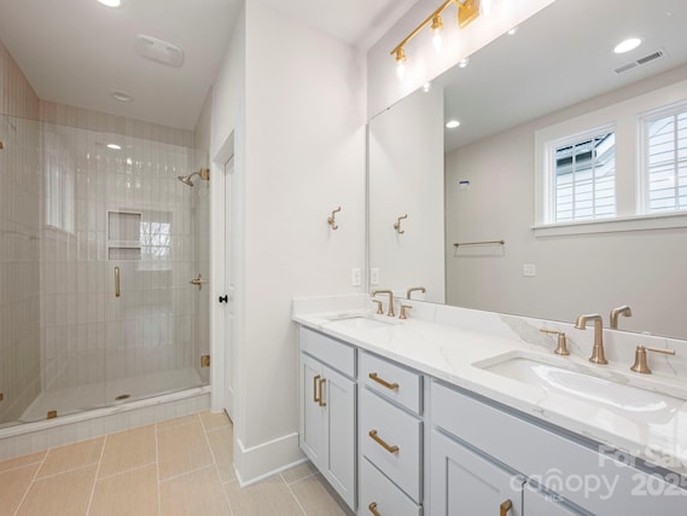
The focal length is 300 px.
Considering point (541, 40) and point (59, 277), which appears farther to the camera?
point (59, 277)

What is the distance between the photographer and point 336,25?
74.7 inches

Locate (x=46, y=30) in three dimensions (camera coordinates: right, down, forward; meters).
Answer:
(-1.99, -1.52, 1.94)

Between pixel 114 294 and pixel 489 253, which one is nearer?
pixel 489 253

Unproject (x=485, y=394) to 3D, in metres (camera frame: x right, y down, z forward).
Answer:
(0.39, 0.37, 0.81)

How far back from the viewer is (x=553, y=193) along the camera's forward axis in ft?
4.12

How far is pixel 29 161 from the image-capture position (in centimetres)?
227

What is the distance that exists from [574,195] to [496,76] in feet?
2.26

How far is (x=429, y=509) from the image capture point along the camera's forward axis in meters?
0.98

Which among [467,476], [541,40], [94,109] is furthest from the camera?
[94,109]

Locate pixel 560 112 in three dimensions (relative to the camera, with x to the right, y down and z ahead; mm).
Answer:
(876, -586, 1221)

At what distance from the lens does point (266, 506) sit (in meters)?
1.47

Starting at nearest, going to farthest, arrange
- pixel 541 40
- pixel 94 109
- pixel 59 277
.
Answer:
1. pixel 541 40
2. pixel 59 277
3. pixel 94 109

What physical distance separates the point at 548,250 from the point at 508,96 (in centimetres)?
75

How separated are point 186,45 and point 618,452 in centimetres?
295

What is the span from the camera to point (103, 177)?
2.62 metres

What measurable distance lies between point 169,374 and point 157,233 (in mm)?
1345

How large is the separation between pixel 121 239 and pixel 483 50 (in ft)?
10.1

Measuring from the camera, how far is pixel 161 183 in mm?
2815

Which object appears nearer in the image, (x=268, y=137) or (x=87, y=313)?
(x=268, y=137)

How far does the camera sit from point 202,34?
2.00 m

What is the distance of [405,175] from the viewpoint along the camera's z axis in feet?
6.32

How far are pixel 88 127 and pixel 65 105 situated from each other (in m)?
0.27
